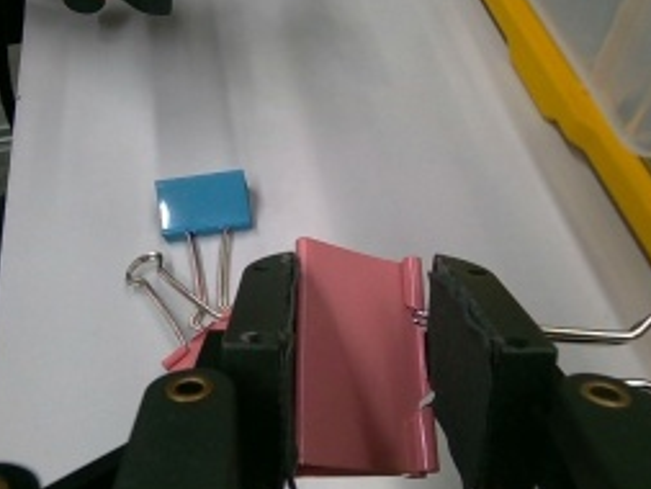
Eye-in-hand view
Tell me if pixel (x=104, y=109) is beyond 20 centimeters from the camera. (Y/N)
Y
The pink binder clip at (x=361, y=377) nearer to the lens than pixel (x=567, y=124)? (Y/N)
If it isn't there, say 'unknown'.
Y
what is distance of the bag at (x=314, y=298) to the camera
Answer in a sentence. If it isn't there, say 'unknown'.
unknown
How far from the camera would you say pixel (x=497, y=19) is? Tell me briefly.
Depth: 33.0 centimeters.
